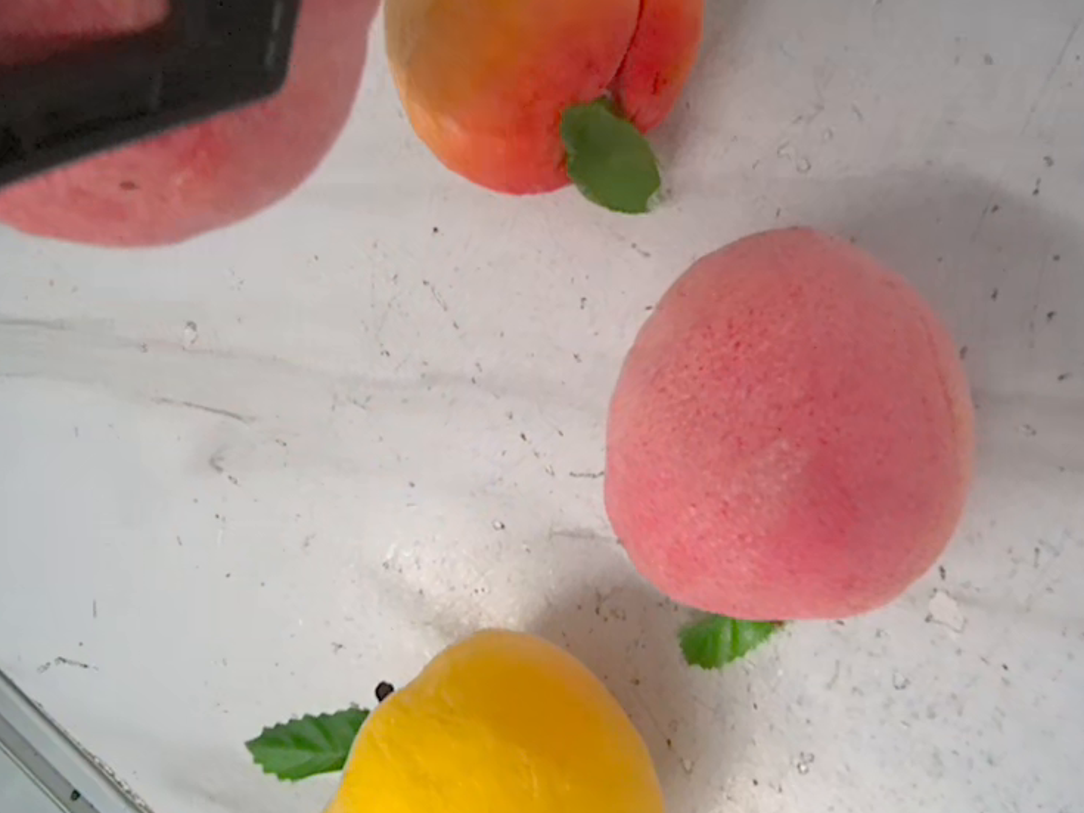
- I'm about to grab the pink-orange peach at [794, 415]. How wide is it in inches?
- around 2.6 in
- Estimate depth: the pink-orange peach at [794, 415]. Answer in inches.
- around 6.7 in
